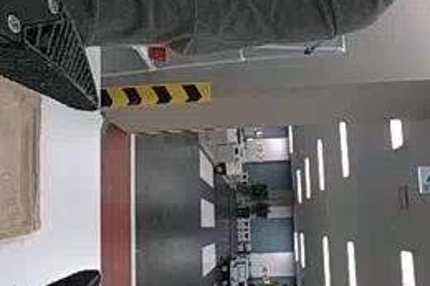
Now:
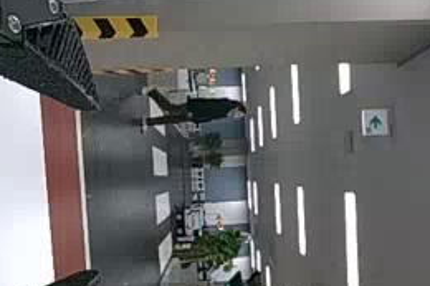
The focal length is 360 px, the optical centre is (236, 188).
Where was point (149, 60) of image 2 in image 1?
[201, 121]
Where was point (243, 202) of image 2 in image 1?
[290, 254]
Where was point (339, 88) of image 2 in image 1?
[391, 143]
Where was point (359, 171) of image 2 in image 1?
[416, 228]
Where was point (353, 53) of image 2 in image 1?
[405, 111]
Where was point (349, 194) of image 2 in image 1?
[406, 253]
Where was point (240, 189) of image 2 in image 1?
[287, 240]
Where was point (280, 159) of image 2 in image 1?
[328, 212]
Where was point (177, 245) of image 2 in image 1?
out of view
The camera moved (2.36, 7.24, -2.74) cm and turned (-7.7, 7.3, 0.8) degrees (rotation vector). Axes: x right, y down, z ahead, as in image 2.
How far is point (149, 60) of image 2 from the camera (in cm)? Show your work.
Match in image 1: (201, 121)
Lens distortion: small
With the camera's turn undone = (201, 121) rotated by (7.7, -7.3, -0.8) degrees = (150, 68)
Shift in y = 68 - 60 = 8 px, too small to triangulate
Depth ≈ 265.7 cm
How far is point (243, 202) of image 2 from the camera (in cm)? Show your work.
Match in image 1: (290, 254)
Lens distortion: small
With the camera's turn undone = (290, 254) rotated by (7.7, -7.3, -0.8) degrees = (244, 204)
Shift in y = 204 - 202 = 2 px, too small to triangulate
Depth ≈ 1002.2 cm
